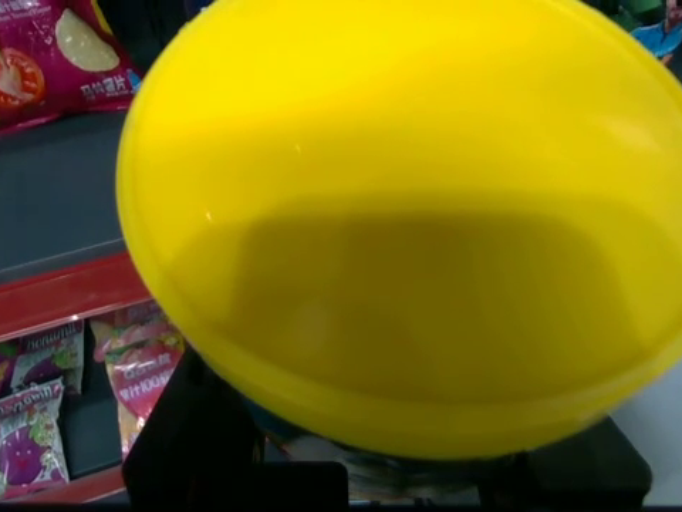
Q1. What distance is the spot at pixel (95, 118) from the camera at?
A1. 40 centimetres

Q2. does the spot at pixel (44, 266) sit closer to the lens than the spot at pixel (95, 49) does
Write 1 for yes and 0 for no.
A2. 1

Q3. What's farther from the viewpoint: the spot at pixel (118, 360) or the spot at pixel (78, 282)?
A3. the spot at pixel (118, 360)

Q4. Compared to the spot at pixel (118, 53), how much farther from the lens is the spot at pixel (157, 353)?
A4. 26 centimetres

